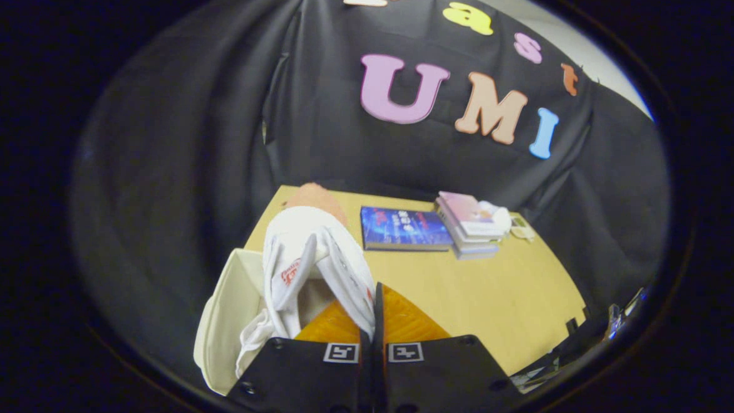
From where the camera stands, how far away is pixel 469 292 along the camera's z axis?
430 mm

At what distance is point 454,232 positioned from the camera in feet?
1.917

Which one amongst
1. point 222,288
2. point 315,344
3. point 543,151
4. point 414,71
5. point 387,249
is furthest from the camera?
point 543,151

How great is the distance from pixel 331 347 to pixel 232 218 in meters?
0.833

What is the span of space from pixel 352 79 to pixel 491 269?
34.48 inches

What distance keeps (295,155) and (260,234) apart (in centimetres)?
43.1

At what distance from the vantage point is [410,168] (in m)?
0.821

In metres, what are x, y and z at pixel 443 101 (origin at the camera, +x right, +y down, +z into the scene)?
(0.293, -0.471, 0.661)

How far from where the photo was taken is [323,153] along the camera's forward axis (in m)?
0.776

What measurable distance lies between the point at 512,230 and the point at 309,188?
815 millimetres

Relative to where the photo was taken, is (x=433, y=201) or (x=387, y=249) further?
(x=433, y=201)

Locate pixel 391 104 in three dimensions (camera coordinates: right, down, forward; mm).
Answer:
(86, -434, 676)

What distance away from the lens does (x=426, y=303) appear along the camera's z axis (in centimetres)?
39.4

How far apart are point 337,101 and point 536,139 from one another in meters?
0.963

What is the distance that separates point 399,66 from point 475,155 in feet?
1.740

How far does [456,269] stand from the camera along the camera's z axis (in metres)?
0.504

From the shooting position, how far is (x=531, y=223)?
967mm

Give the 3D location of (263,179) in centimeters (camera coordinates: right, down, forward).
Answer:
(-43.2, -12.9, 77.4)

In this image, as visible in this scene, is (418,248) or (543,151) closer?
(418,248)

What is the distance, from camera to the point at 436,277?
0.471 meters

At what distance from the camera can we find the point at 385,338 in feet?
0.252

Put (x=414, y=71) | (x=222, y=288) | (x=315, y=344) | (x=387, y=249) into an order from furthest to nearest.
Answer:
(x=414, y=71) → (x=387, y=249) → (x=222, y=288) → (x=315, y=344)

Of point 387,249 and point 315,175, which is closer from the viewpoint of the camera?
point 387,249
